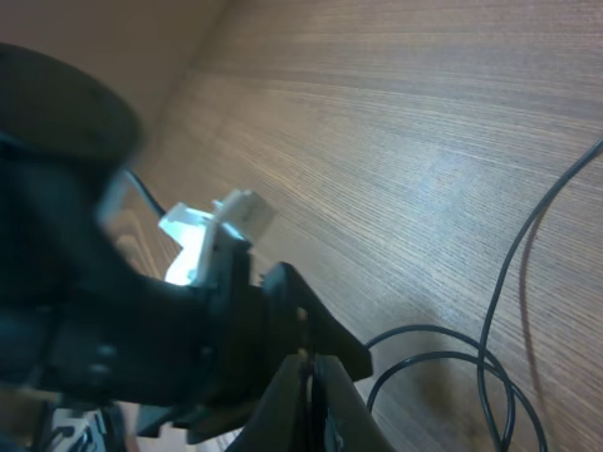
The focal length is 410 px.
**Question:** How far away from the viewer does pixel (372, 163) sit? Measure in cm. Number only.
**Answer:** 37.7

**Question:** How far away from the viewer does pixel (260, 314) sit? Measure in cm. Number only.
**Answer:** 18.0

**Question:** How far away from the viewer does pixel (219, 166) sit? Measure in cm. Number only.
**Answer:** 56.7

